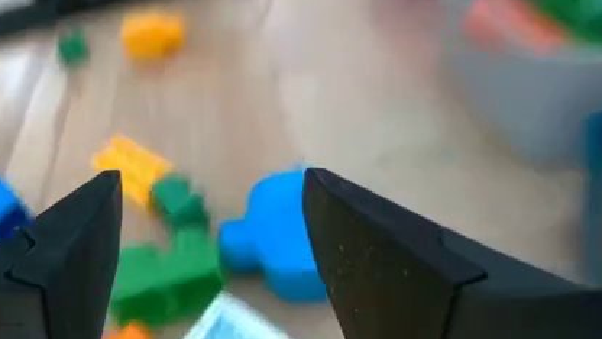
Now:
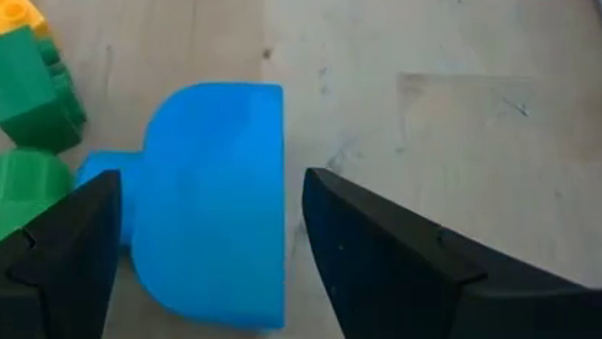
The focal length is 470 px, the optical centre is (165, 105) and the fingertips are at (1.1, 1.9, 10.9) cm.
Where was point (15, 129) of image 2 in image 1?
[176, 221]
